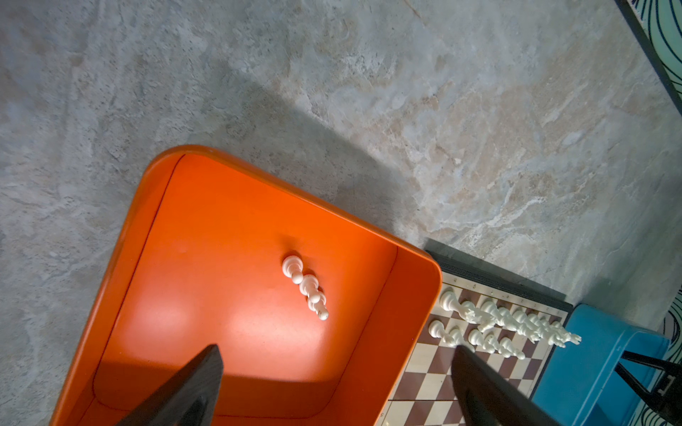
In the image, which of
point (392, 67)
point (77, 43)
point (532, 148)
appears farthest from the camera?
point (532, 148)

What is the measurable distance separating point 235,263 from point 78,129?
4.31 inches

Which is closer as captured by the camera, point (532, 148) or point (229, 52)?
point (229, 52)

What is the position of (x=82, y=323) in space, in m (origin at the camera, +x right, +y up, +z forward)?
(-0.158, -0.061, 0.149)

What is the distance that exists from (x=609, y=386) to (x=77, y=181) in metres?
0.758

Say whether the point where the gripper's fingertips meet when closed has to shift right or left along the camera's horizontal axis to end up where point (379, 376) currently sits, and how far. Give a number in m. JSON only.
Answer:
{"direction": "right", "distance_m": 0.035}

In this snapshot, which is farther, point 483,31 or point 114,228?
point 483,31

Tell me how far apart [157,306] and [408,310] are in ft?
0.585

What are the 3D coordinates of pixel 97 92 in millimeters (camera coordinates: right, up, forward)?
(-128, 64, 129)

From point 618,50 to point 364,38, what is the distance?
319mm

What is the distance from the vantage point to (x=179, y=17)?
0.134 meters

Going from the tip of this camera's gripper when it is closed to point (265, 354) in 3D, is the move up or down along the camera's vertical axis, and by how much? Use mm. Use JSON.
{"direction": "down", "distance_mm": 53}

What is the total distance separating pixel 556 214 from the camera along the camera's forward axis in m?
0.299

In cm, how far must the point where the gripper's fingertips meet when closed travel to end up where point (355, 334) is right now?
14.0

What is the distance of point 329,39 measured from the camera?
0.536ft

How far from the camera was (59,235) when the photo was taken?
13.6cm

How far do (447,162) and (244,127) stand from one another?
6.92 inches

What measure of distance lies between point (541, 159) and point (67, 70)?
0.394m

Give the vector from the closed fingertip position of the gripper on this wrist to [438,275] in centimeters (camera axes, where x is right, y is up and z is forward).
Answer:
(7.2, 1.4, 7.4)

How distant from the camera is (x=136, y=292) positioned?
15.3cm

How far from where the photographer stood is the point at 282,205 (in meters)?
0.174

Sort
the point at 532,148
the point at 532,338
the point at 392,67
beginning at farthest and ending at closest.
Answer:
the point at 532,338 > the point at 532,148 > the point at 392,67

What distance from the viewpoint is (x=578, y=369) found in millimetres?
346

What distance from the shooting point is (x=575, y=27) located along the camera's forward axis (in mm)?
240

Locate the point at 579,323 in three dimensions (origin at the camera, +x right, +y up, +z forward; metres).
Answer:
(0.366, -0.146, 0.358)

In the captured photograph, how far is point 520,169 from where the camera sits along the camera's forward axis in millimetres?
258

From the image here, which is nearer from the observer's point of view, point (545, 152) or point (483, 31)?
point (483, 31)
